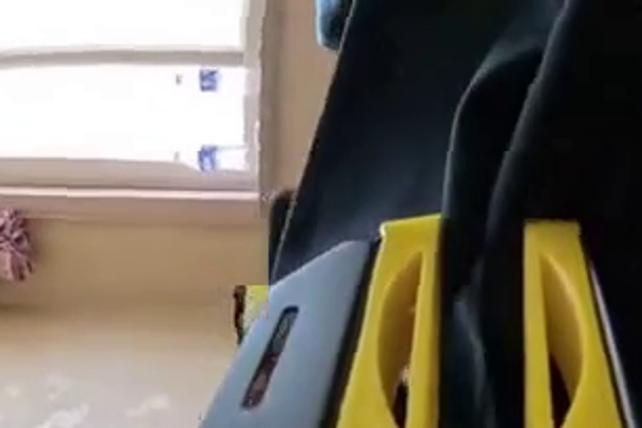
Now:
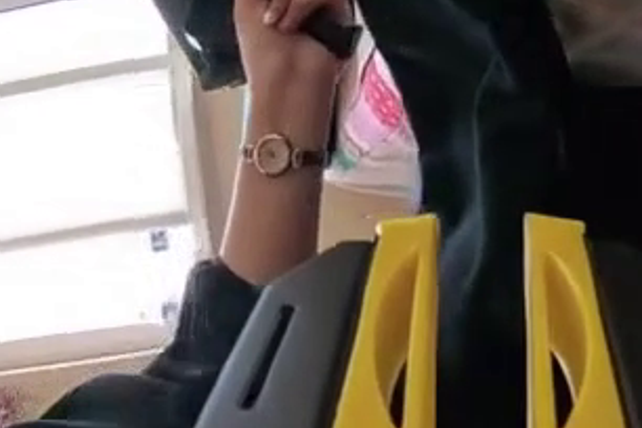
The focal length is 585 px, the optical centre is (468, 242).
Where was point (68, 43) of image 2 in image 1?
out of view
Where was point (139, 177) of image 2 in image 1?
[199, 8]
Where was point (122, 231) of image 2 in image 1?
[171, 63]
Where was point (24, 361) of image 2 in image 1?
[46, 181]
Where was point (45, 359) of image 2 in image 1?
[68, 183]
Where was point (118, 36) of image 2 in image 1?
out of view
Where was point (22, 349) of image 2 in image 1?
[46, 168]
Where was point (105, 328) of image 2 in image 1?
[137, 160]
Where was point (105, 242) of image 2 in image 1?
[151, 71]
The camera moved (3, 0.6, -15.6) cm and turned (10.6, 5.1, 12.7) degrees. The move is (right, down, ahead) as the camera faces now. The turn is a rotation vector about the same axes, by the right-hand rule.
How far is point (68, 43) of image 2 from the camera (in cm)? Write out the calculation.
Same point in image 1: out of view, so can't triangulate
Depth by eye: about 154.4 cm
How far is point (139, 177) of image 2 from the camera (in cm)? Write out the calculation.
Same point in image 1: (199, 8)
Lens distortion: too large to triangulate
Depth by eye: about 162.1 cm
